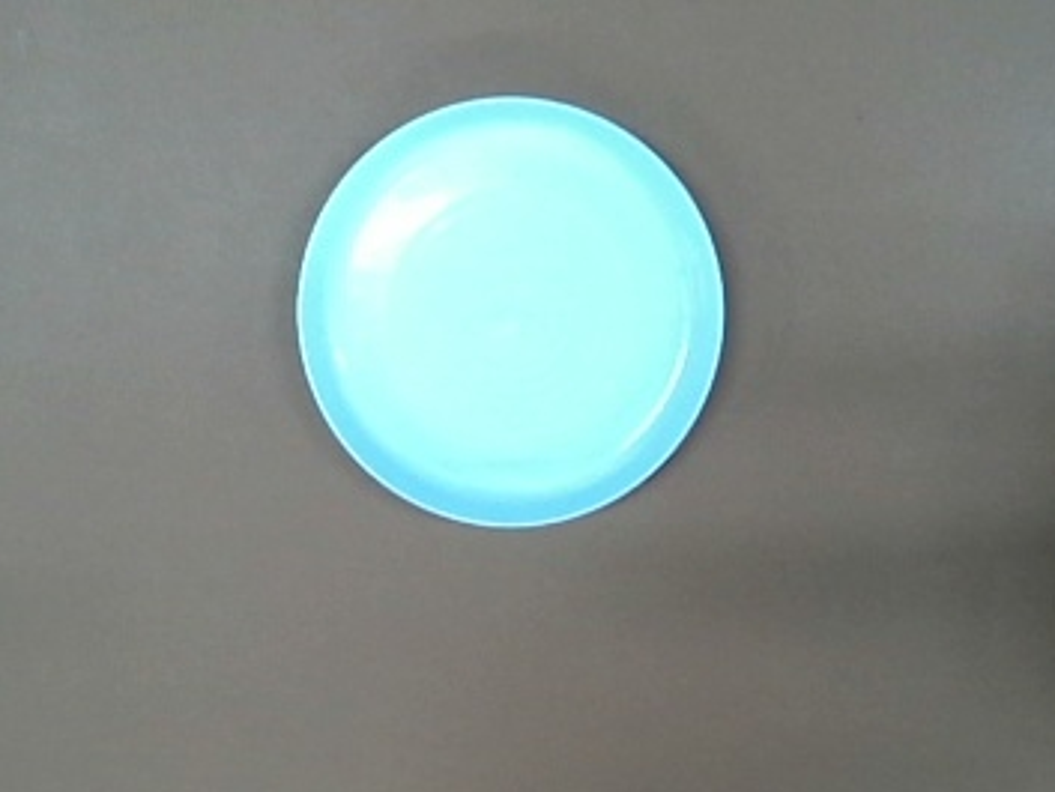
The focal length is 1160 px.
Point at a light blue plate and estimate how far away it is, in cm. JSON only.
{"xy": [509, 312], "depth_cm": 51.4}
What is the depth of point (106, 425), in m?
0.54
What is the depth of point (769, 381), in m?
0.52
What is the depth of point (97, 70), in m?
0.51
